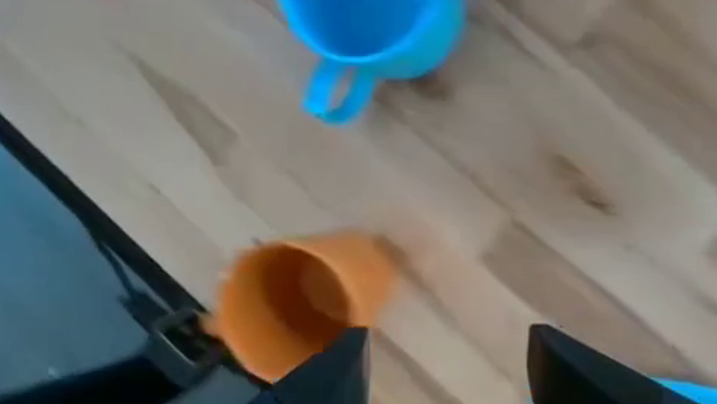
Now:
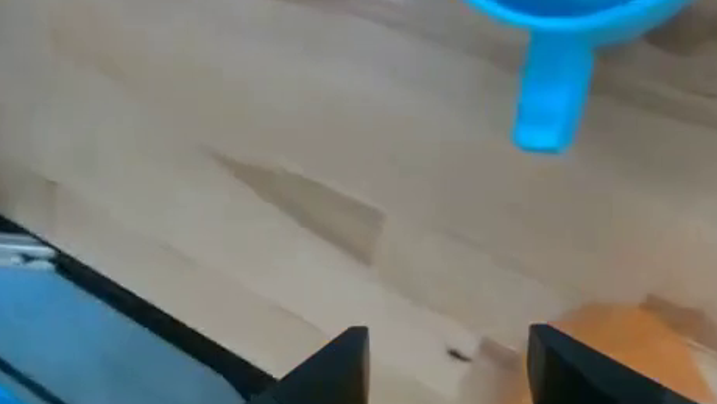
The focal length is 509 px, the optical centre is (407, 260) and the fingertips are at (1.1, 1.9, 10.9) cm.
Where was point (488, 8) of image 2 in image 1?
[303, 37]
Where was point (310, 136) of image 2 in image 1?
[207, 69]
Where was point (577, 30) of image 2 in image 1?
[347, 63]
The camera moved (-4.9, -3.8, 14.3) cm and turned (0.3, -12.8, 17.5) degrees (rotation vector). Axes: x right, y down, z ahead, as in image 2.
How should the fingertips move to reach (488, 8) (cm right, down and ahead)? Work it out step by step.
Same point in image 1: (303, 37)
Lens distortion: small
With the camera's turn undone = (303, 37) rotated by (-0.3, 12.8, -17.5) degrees = (357, 71)
Parallax in x = 357 − 488 = -131 px
Pixels from centre = 357 − 407 = -50 px
Depth = (focal length × move right − pixels from centre × move ahead) / parallax = (509 × (-4.9) − (-50) × 14.3) / (-131) = (-2494.1 − (-715)) / (-131) = -1779.1 / (-131) = 13.6 cm
Right of the camera = (x − centre x) × depth / focal length = (488 − 407) × 13.6 / 509 = 2.2 cm
Down from the camera = (y − centre y) × depth / focal length = (8 − 260) × 13.6 / 509 = -6.7 cm
From the fingertips = (right, down, depth) − fingertips = (2.2, -6.7, 13.6) − (1.1, 1.9, 10.9) = (1.1, -8.6, 2.7) cm
Would the fingertips close on that exact spot? no
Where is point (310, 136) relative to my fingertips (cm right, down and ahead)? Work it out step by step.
Same point in image 1: (207, 69)
Lens distortion: small, but the parallax is too slight for a reliable depth
Estimated depth ≈ 26.4 cm
Right of the camera = (x − centre x) × depth / focal length = (310 − 407) × 26.4 / 509 = -5.0 cm
Down from the camera = (y − centre y) × depth / focal length = (136 − 260) × 26.4 / 509 = -6.4 cm
From the fingertips = (right, down, depth) − fingertips = (-5.0, -6.4, 26.4) − (1.1, 1.9, 10.9) = (-6.1, -8.3, 15.5) cm
Would the fingertips close on that exact spot? no
